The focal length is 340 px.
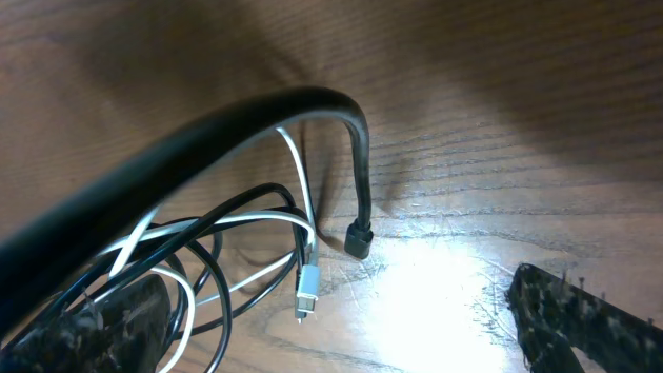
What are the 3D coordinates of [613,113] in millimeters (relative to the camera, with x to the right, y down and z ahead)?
(105, -27, 126)

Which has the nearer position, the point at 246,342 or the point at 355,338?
the point at 355,338

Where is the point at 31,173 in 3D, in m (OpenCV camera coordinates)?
(-0.274, -0.012, 0.306)

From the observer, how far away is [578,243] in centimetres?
13.9

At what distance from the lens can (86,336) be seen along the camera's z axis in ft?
0.208

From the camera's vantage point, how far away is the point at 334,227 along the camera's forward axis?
0.186m

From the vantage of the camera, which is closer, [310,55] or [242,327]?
[310,55]

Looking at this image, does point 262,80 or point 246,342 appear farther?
point 246,342

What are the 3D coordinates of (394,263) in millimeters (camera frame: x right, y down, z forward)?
(32, 40, 176)

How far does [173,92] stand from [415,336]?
0.667 feet

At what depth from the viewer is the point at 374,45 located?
15.8 cm

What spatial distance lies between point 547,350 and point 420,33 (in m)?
0.126

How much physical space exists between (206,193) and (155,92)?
0.075 metres

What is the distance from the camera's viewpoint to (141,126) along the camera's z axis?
0.233 meters

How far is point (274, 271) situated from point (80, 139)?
194mm

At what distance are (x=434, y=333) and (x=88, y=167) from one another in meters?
0.278

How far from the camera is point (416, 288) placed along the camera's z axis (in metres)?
0.174

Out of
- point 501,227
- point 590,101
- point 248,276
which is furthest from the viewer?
point 248,276

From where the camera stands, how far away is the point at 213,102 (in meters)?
0.203

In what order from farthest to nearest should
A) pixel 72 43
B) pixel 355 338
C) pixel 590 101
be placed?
1. pixel 72 43
2. pixel 355 338
3. pixel 590 101

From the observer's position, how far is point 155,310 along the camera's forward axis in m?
0.085

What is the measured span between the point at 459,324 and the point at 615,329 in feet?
0.373

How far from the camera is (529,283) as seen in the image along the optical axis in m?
0.083
